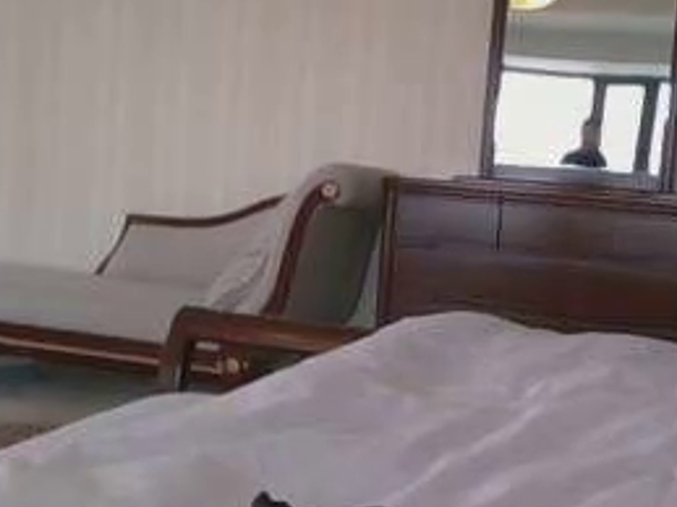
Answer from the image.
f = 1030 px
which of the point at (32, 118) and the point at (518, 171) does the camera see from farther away point at (32, 118)
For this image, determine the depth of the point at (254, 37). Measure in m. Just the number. 3.92
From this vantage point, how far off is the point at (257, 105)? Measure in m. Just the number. 3.93
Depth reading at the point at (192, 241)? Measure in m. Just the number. 3.93
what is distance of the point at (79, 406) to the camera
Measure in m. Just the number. 3.49
